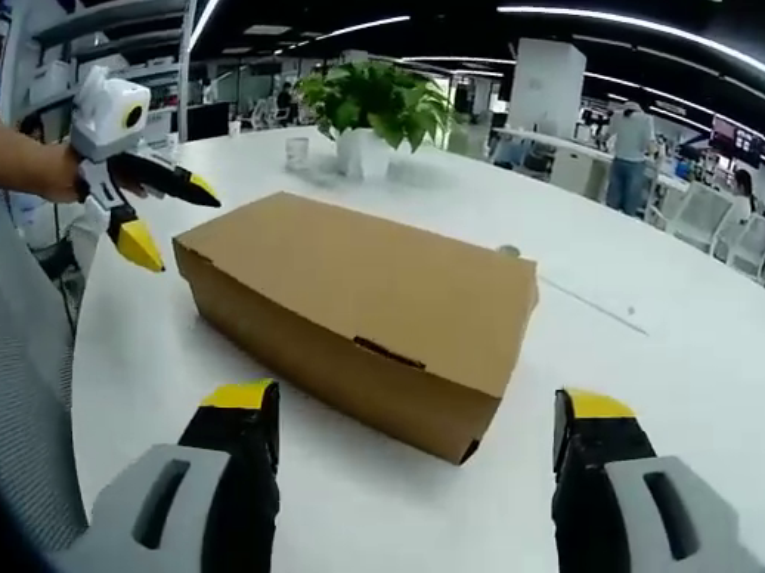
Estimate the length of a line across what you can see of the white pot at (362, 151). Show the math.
Actual size ≈ 13.5 cm
Edges: (337, 154), (390, 154)
Size in the image = 390 − 337 = 53 px
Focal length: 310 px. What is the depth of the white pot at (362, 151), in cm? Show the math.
Distance = focal length × actual size ÷ size in the image = 310 × 13.5 ÷ 53 = 79.0 cm
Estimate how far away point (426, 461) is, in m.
0.175
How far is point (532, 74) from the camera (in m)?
4.494
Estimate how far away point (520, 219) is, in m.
0.623
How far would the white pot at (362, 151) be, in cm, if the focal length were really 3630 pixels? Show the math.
Distance = focal length × actual size ÷ size in the image = 3630 × 13.5 ÷ 53 = 924.6 cm
